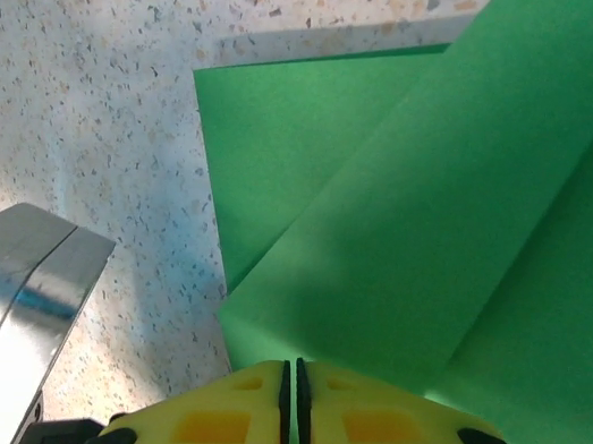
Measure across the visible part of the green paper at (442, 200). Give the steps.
Physical span ≈ 2.6 cm
Edges: (369, 138), (511, 259)
Span in pixels = √((511 − 369)² + (259 − 138)²) = 187 px
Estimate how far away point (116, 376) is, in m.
0.200
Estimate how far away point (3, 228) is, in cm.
8.1
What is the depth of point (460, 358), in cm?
6.7
